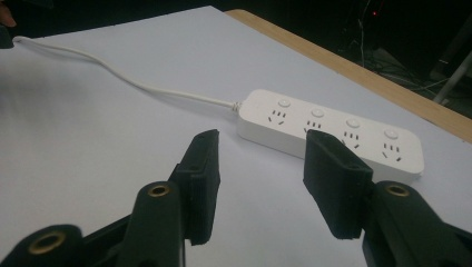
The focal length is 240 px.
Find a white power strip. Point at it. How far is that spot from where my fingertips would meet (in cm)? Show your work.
Where the fingertips would meet: pixel (254, 147), depth ≈ 11.2 cm
White power strip: pixel (277, 117), depth ≈ 28.1 cm
Ahead = object depth − fingertip depth = 28.1 − 11.2 = 16.9 cm
Right of the fingertips ≈ 4.0 cm
Down from the fingertips ≈ -2.5 cm
Straight-line distance = √(ahead² + right² + down²) = √(16.9² + 4.0² + (-2.5)²) = 17.5 cm
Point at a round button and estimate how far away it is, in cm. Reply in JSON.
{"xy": [284, 102], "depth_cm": 29.9}
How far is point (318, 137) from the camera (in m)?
0.091
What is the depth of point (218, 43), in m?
0.478
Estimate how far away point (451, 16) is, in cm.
130.7
